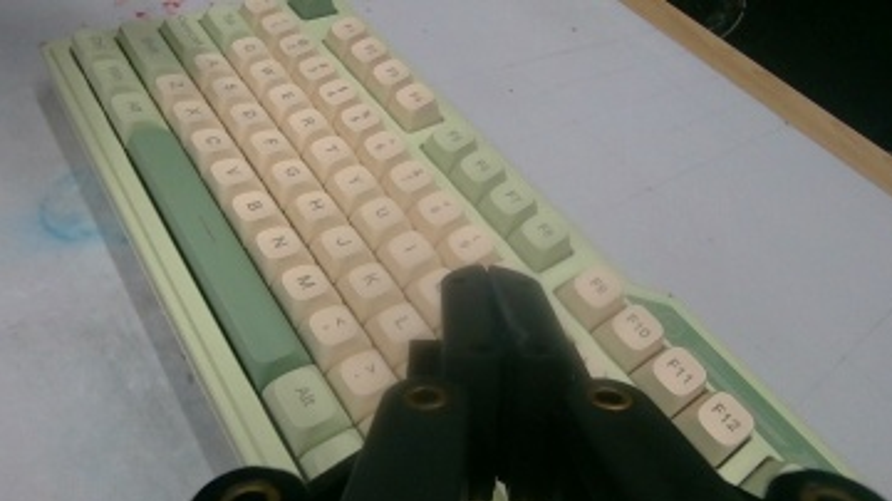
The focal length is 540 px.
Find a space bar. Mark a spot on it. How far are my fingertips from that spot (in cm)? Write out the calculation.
Where the fingertips would meet: at (485, 328), depth ~ 11.2 cm
Space bar: at (258, 331), depth ~ 16.3 cm
Forward = object depth - fingertip depth = 16.3 - 11.2 = 5.1 cm
Right of the fingertips ~ -6.4 cm
Down from the fingertips ~ 0.4 cm
Straight-line distance = sqrt(forward**2 + right**2 + down**2) = sqrt(5.1**2 + (-6.4)**2 + 0.4**2) = 8.2 cm
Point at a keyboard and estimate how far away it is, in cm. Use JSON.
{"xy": [310, 187], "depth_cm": 20.1}
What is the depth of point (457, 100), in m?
0.302
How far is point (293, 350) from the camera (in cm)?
16.1
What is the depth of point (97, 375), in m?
0.173
